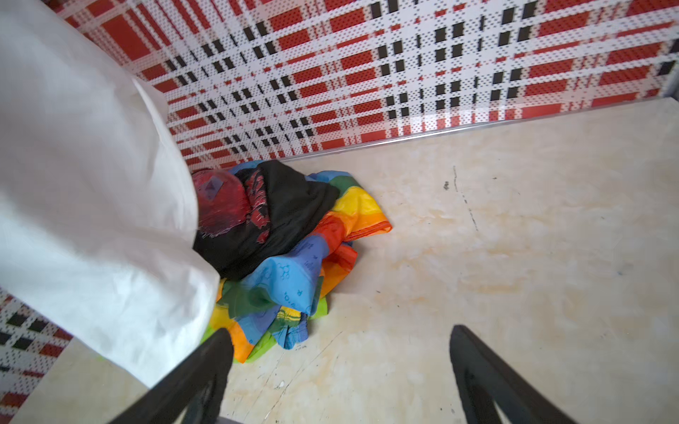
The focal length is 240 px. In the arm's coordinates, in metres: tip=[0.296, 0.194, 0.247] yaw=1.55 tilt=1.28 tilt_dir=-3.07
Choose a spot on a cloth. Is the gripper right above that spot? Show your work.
Cloth: at (293, 278)
Going straight down, the gripper lands at: (408, 419)
Offset right in the image ~ -0.096 m
Offset up in the image ~ 0.112 m
Image right, in the arm's axes = (cos(yaw), sin(yaw)) = (cos(1.55), sin(1.55)) = (0.021, 1.000)
Image up, in the arm's axes = (-sin(yaw), cos(yaw)) = (-1.000, 0.021)
Move = offset right * image right + offset up * image up = -0.096 * (0.021, 1.000) + 0.112 * (-1.000, 0.021) = (-0.114, -0.094) m
Goal = tip + move = (0.296, 0.194) + (-0.114, -0.094) = (0.182, 0.100) m
Length of the move = sqrt((-0.114)**2 + (-0.094)**2) = 0.148 m
Lined up (within 0.02 m)? 0.148 >= 0.02, so no
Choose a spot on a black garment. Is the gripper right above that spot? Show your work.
Black garment: at (300, 200)
Going straight down, the gripper lands at: (408, 419)
Offset right in the image ~ -0.100 m
Offset up in the image ~ 0.232 m
Image right, in the arm's axes = (cos(yaw), sin(yaw)) = (cos(1.55), sin(1.55)) = (0.021, 1.000)
Image up, in the arm's axes = (-sin(yaw), cos(yaw)) = (-1.000, 0.021)
Move = offset right * image right + offset up * image up = -0.100 * (0.021, 1.000) + 0.232 * (-1.000, 0.021) = (-0.234, -0.095) m
Goal = tip + move = (0.296, 0.194) + (-0.234, -0.095) = (0.062, 0.099) m
Length of the move = sqrt((-0.234)**2 + (-0.095)**2) = 0.253 m
Lined up (within 0.02 m)? 0.253 >= 0.02, so no
